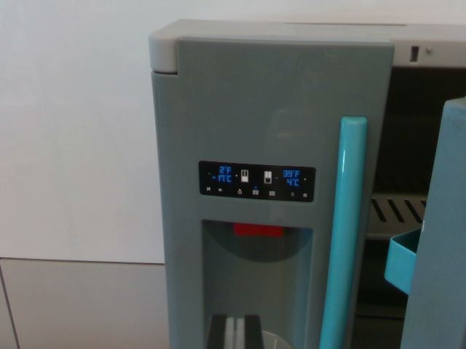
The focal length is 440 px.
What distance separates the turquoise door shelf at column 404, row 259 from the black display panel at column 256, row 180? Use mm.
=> about 121 millimeters
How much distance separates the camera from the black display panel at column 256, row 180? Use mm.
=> about 342 millimeters
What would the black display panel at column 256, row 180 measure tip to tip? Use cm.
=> about 8.9 centimeters
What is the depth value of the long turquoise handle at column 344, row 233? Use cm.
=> about 33.7 centimeters
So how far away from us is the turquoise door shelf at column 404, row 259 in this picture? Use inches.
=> about 12.6 inches
